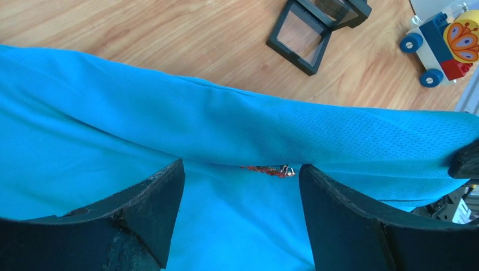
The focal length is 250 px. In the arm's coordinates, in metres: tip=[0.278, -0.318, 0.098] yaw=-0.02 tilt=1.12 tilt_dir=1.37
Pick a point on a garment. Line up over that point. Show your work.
Garment: pixel (104, 118)
Going straight down, the gripper lands at: (208, 172)
Offset right in the picture ≈ -0.087 m
Offset up in the picture ≈ 0.036 m
Picture right, in the arm's axes = (cos(yaw), sin(yaw)) = (cos(-0.02), sin(-0.02)) = (1.000, -0.020)
Picture up, in the arm's axes = (-sin(yaw), cos(yaw)) = (0.020, 1.000)
Move = offset right * picture right + offset up * picture up = -0.087 * (1.000, -0.020) + 0.036 * (0.020, 1.000) = (-0.086, 0.038) m
New position = tip + move = (0.278, -0.318) + (-0.086, 0.038) = (0.192, -0.280) m
Distance to move = sqrt((-0.086)^2 + 0.038^2) = 0.094 m
Lined up before the move (within 0.02 m)? 0.094 >= 0.02, so no
